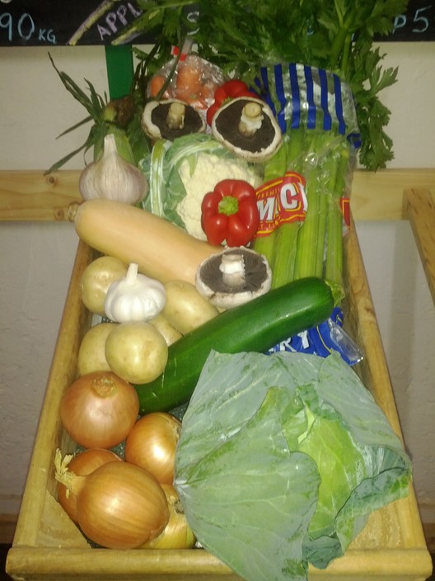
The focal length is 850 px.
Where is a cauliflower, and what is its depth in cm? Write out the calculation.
Position in the image: (207, 184)
Endpoints: (180, 217), (231, 159)
Size in the image = sqrt((231 - 180)**2 + (217 - 159)**2) = 77 px
Real size ~ 10.2 cm
Distance from the camera = focal length * real size / size in the image = 850 * 10.2 / 77 = 112.6 cm
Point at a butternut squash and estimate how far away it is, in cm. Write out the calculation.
Position in the image: (142, 239)
Endpoints: (77, 213), (199, 262)
Size in the image = sqrt((199 - 77)**2 + (262 - 213)**2) = 131 px
Real size ~ 16.4 cm
Distance from the camera = focal length * real size / size in the image = 850 * 16.4 / 131 = 106.4 cm
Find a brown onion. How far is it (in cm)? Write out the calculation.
Position in the image: (116, 503)
Endpoints: (56, 472), (164, 527)
Size in the image = sqrt((164 - 56)**2 + (527 - 472)**2) = 121 px
Real size ~ 12.0 cm
Distance from the camera = focal length * real size / size in the image = 850 * 12.0 / 121 = 84.3 cm
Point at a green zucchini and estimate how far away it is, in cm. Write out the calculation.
Position in the image: (236, 337)
Endpoints: (139, 394), (327, 284)
Size in the image = sqrt((327 - 139)**2 + (394 - 284)**2) = 218 px
Real size ~ 24.4 cm
Distance from the camera = focal length * real size / size in the image = 850 * 24.4 / 218 = 95.1 cm
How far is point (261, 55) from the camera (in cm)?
111.9
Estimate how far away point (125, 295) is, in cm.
96.4
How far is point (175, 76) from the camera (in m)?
1.153
